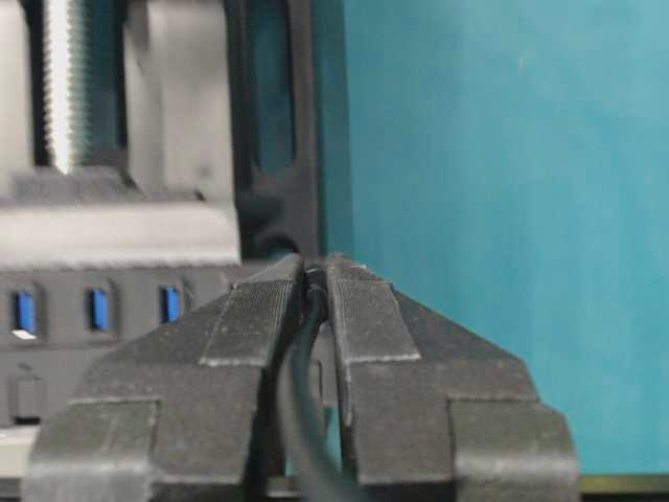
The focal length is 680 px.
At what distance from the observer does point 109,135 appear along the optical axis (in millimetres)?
248

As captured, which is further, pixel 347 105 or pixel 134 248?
pixel 347 105

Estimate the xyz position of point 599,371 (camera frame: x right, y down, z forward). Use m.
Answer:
(0.111, 0.046, 0.279)

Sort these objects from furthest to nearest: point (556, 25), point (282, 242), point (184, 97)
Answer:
point (556, 25) > point (282, 242) > point (184, 97)

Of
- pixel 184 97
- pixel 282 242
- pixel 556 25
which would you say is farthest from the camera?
pixel 556 25

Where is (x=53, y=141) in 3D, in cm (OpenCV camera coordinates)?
(-8.5, -3.6, 20.8)

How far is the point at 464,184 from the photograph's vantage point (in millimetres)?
271

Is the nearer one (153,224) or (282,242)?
(153,224)

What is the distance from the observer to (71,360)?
198 mm

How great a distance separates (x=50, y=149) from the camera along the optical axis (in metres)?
0.209

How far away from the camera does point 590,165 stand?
0.278 m

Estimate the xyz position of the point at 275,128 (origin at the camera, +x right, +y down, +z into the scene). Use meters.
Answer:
(-0.021, -0.051, 0.261)

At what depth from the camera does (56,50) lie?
208 mm

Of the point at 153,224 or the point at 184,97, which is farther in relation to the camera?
the point at 184,97

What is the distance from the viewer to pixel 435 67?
268 mm

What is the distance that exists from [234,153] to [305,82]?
0.134 ft

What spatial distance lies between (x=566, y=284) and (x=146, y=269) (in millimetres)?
169

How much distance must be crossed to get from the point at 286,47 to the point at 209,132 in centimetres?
5.5

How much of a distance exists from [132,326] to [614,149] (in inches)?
7.98

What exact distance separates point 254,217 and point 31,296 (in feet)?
0.270

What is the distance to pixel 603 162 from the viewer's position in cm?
27.8

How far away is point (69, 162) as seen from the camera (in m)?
0.208
